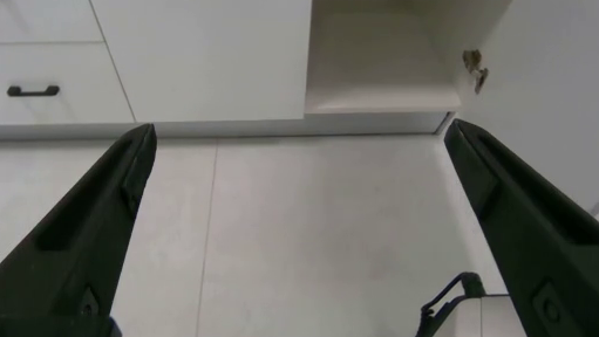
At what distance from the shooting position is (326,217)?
824 millimetres

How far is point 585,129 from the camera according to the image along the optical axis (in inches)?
23.39

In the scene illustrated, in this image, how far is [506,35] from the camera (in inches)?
28.91

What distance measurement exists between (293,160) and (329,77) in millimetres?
211

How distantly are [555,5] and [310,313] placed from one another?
2.143 ft

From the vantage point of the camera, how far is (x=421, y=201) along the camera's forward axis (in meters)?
0.86

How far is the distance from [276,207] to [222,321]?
0.835ft

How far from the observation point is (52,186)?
33.01 inches

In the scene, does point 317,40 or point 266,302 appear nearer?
point 266,302

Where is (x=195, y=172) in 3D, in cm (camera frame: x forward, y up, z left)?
(87.6, -1.1, 24.3)

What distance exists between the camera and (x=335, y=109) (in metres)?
0.84

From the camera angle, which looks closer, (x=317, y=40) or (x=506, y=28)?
(x=506, y=28)

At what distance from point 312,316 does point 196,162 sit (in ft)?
1.42

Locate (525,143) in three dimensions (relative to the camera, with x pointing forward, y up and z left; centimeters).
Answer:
(72.0, 4.6, -41.1)

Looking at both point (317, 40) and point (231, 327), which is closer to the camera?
point (231, 327)

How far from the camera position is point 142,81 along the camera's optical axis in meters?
0.75

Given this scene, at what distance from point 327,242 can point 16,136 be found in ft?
2.64

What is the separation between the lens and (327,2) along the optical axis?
3.502 ft

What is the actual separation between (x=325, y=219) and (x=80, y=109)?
0.58m

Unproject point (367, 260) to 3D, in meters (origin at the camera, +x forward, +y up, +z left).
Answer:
(0.771, -0.183, -0.132)

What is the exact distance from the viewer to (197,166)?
88.5 centimetres
